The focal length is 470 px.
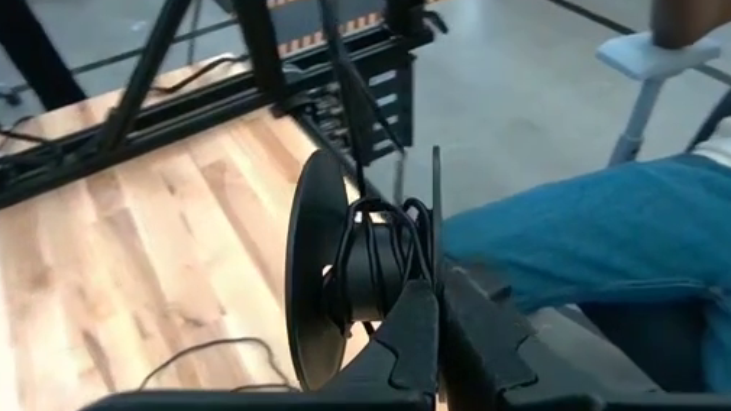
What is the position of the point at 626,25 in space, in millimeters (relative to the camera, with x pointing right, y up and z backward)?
(1271, 878, -2212)

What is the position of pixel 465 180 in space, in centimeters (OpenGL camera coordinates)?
(34.6, 8.6, -159.9)

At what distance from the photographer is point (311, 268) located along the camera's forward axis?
0.453 feet

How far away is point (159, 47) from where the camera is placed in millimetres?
569

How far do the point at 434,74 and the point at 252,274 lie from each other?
1762mm

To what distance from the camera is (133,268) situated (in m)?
0.504

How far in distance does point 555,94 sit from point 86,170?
1.765 meters

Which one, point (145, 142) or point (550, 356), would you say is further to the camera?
point (145, 142)

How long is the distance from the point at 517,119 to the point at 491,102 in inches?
5.82

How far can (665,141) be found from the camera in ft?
5.376

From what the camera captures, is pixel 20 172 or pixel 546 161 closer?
pixel 20 172

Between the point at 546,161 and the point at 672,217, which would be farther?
the point at 546,161

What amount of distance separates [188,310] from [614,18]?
8.243 ft

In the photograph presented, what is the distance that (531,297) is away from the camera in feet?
1.970

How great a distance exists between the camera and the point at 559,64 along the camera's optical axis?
2.046 m

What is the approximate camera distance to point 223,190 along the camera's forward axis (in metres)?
0.576

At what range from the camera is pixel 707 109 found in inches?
68.60

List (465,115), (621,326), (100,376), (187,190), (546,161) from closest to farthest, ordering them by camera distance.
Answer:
(100,376) → (187,190) → (621,326) → (546,161) → (465,115)

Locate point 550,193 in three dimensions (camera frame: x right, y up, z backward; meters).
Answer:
(0.258, 0.017, -0.637)

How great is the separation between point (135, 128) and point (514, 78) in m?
1.708

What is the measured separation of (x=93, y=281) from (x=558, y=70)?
6.569 feet

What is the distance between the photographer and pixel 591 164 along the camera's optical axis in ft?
5.239

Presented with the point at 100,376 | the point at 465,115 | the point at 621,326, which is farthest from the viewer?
the point at 465,115
